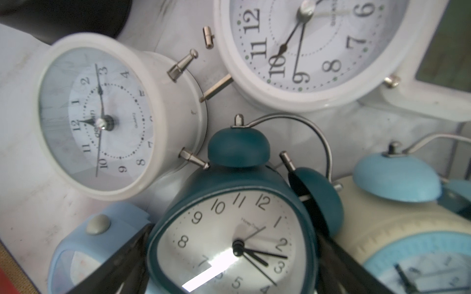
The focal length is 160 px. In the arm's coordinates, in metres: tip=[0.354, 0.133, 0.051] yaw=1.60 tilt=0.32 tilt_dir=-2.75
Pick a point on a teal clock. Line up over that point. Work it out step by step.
Teal clock: pixel (229, 241)
Where the gripper would land: (231, 234)
Error right in the image ≈ 0.000 m
Error up in the image ≈ 0.003 m
Image right, in the arm's axes = (cos(yaw), sin(yaw)) = (cos(1.60), sin(1.60)) = (-0.029, 1.000)
Image up, in the arm's axes = (-sin(yaw), cos(yaw)) = (-1.000, -0.029)
Move = error right × image right + error up × image up = 0.000 × (-0.029, 1.000) + 0.003 × (-1.000, -0.029) = (-0.003, 0.000) m
New position = tip + move = (0.354, 0.133) + (-0.003, 0.000) = (0.351, 0.133) m
Distance to move = √((-0.003)² + 0.000²) = 0.003 m
Already lined up (within 0.02 m)? 0.003 < 0.02, so yes
